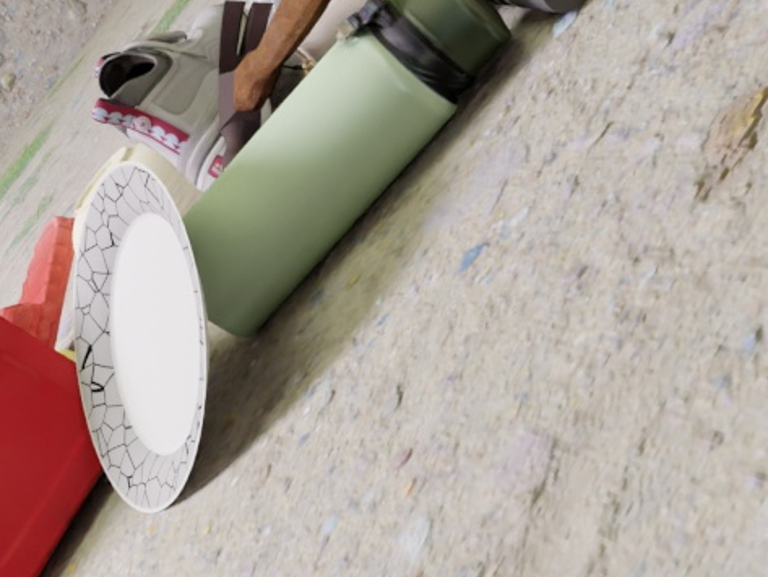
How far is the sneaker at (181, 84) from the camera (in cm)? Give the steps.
Edge pixels: (248, 3), (197, 187)
True size parallel to the image plane ≈ 14.8 cm
Size in pixels = √((248 - 197)² + (187 - 3)²) = 191 px
Focal length ≈ 1490 px
Depth = focal length × true size / size in pixels = 1490 × 14.8 / 191 = 115.5 cm
